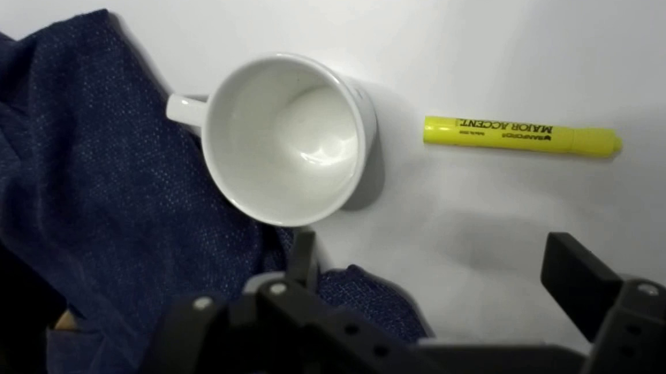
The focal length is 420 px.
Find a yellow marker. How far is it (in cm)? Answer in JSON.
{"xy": [464, 132], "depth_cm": 27.5}
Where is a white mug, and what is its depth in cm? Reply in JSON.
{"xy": [285, 119], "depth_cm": 30.7}
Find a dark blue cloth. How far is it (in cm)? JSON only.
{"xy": [118, 221], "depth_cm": 33.1}
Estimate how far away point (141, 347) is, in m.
0.375
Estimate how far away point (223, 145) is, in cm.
24.9
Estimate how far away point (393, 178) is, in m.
0.310
